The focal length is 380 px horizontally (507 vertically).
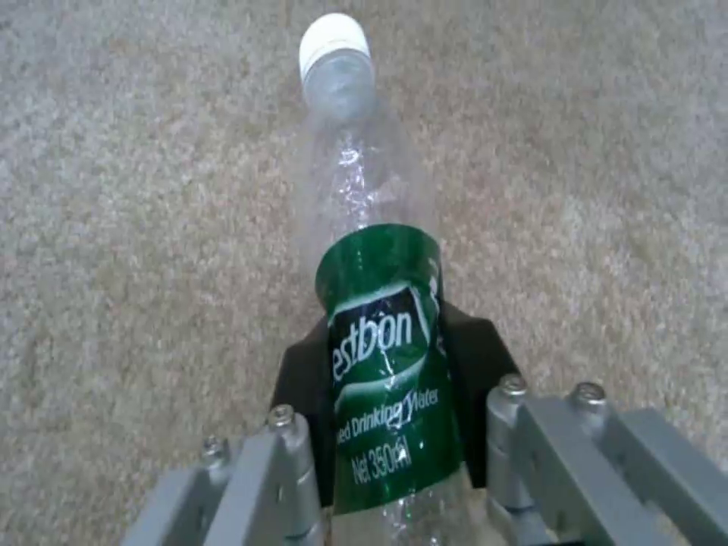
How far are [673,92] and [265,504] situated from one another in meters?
0.29

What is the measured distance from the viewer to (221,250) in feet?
0.49

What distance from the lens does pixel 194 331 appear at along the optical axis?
0.14 metres

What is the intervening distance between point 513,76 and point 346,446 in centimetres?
19.1

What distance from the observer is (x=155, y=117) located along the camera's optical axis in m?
0.17

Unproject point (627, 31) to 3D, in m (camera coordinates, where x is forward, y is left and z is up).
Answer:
(0.250, -0.178, 0.120)

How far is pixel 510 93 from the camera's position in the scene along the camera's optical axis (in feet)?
0.69

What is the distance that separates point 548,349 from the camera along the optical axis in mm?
158

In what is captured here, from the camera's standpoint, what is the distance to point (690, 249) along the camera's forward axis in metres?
0.19

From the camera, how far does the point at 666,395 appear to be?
15.8 centimetres

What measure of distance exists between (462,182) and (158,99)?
146 millimetres

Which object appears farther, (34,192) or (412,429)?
(34,192)

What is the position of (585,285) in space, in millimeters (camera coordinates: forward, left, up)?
(172, -102, -6)

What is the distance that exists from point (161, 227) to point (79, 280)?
0.103 feet

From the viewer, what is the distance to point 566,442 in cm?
6.7

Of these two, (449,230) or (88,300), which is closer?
(88,300)

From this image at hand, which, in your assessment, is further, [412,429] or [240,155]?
[240,155]

